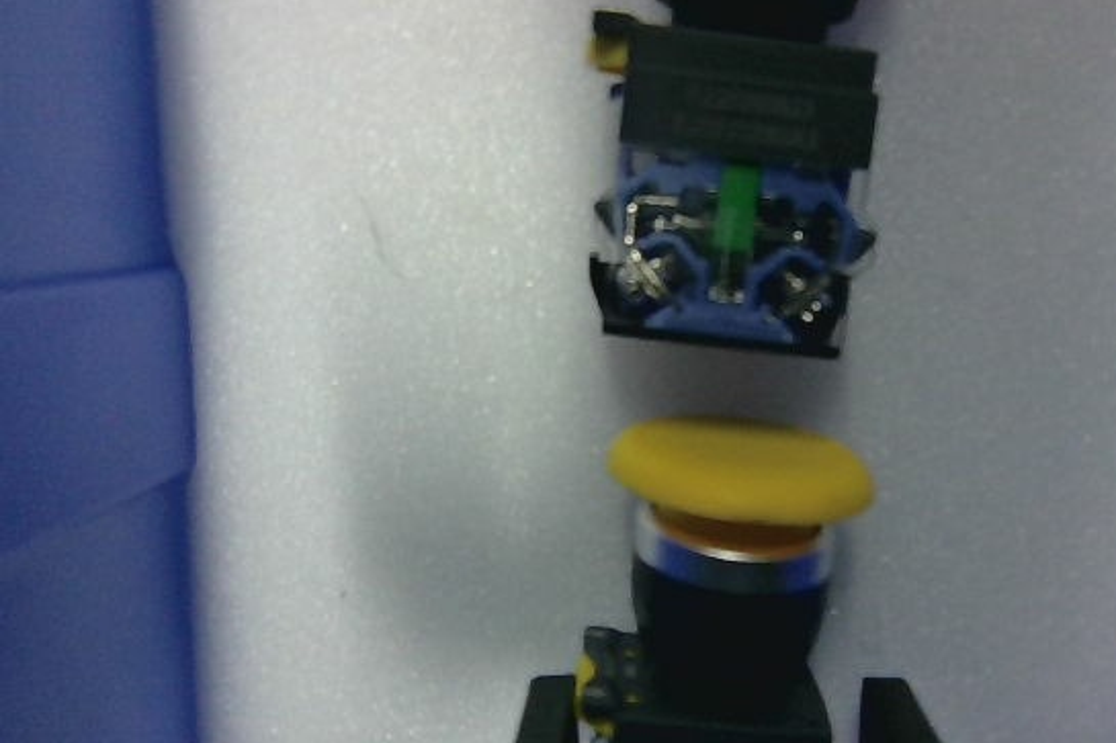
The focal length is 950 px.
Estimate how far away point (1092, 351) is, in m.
0.172
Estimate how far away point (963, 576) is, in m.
0.179
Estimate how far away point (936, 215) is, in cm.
16.6
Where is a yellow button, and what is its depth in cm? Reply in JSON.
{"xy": [707, 467], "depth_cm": 14.3}
